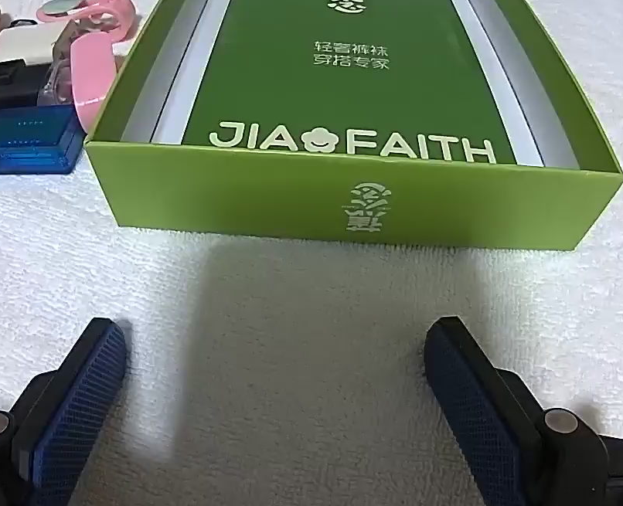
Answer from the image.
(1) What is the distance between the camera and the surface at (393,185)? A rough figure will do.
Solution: Its depth is about 114mm.
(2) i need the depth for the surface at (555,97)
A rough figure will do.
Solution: Roughly 146mm from the viewpoint.
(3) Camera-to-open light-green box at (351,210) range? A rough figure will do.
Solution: 124mm or so.
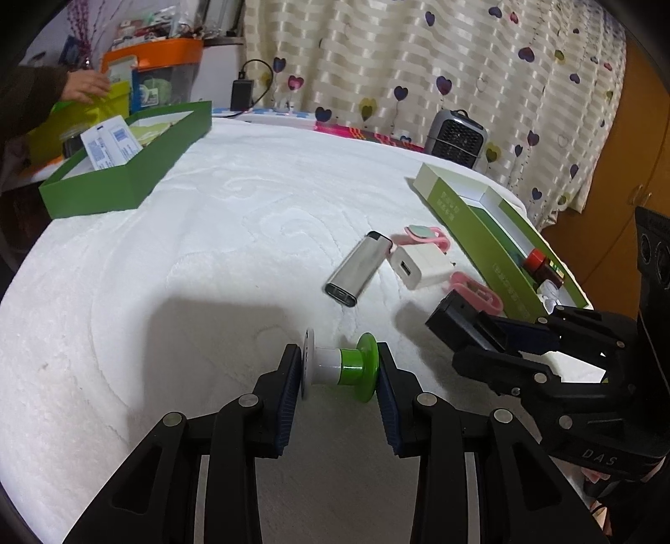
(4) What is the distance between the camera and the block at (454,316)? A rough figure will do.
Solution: Its depth is about 120mm.
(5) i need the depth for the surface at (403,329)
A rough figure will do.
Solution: Roughly 156mm from the viewpoint.
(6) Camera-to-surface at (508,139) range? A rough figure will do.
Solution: 621mm or so.
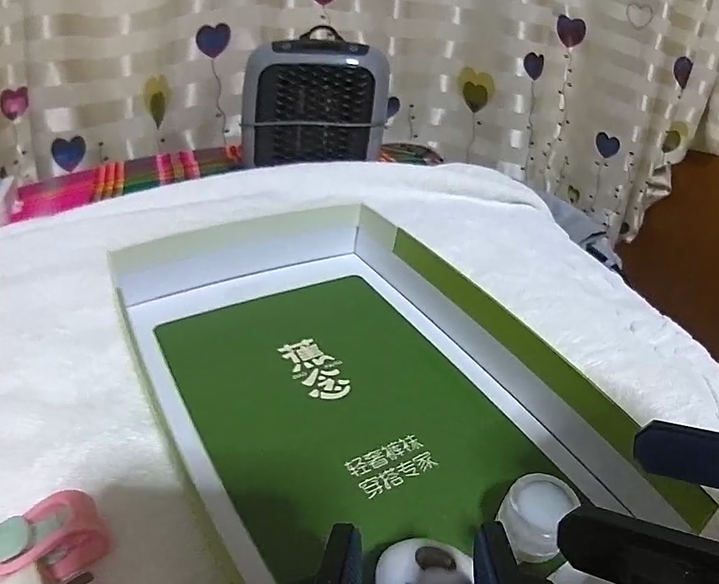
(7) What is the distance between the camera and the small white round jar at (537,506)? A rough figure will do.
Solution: Its depth is about 142mm.
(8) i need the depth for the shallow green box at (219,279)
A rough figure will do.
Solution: Roughly 259mm from the viewpoint.
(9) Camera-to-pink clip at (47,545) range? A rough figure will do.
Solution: 117mm or so.
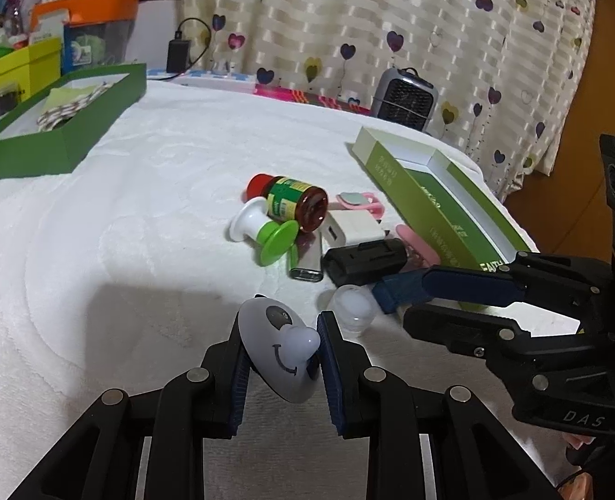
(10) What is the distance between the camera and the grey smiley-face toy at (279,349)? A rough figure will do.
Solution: Its depth is about 92mm.
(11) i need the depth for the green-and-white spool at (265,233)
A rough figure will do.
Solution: Roughly 168mm from the viewpoint.
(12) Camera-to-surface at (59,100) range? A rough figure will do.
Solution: 215mm or so.
